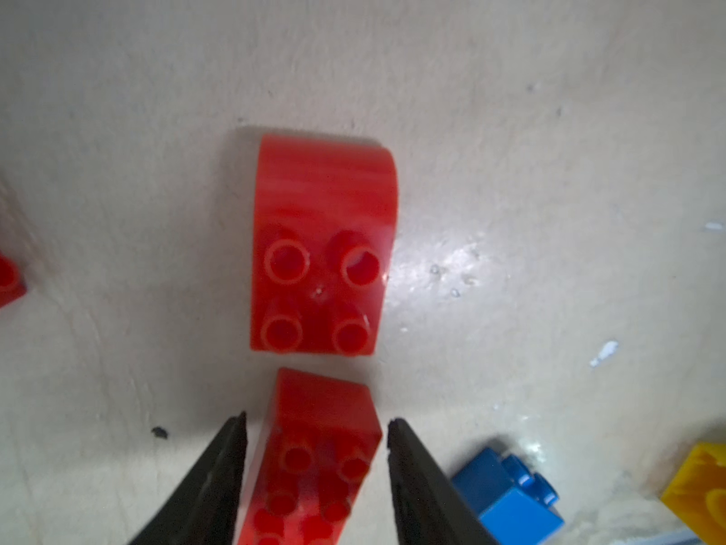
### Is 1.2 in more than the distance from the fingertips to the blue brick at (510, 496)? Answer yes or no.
no

